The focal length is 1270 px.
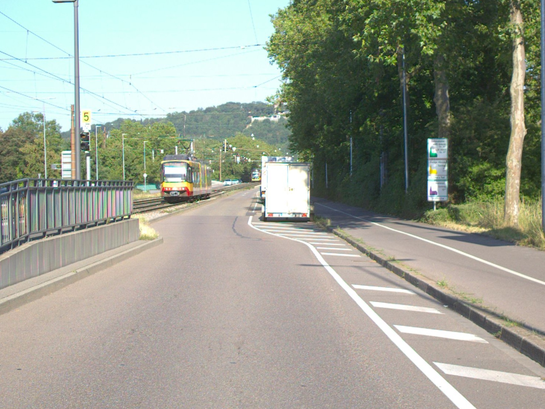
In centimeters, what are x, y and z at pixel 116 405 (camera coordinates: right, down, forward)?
(-110, 141, 892)

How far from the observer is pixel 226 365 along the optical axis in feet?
35.9

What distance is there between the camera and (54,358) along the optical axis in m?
11.3

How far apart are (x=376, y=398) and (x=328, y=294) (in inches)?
357

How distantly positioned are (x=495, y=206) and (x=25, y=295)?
30385 mm

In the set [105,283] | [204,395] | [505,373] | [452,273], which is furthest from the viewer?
[452,273]

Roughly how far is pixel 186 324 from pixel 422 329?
2.62 meters

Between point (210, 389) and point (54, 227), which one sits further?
point (54, 227)

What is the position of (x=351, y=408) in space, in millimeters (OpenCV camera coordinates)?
(555, 1424, 8906)

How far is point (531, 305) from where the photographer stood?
15.8m

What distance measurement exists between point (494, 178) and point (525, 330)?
33919 millimetres

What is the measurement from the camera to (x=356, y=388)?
32.3 ft

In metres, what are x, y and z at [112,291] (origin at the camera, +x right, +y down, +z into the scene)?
(-2.33, 1.25, 18.38)

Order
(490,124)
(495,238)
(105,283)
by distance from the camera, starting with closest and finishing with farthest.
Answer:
(105,283)
(495,238)
(490,124)

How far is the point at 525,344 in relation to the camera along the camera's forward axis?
489 inches

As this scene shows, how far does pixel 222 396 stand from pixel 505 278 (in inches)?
452

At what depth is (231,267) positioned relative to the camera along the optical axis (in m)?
24.1

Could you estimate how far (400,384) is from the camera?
1017 centimetres

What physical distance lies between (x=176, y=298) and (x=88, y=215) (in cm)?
716

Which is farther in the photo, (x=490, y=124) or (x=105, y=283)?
(x=490, y=124)

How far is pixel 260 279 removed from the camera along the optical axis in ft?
69.5

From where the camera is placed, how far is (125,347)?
1205 cm
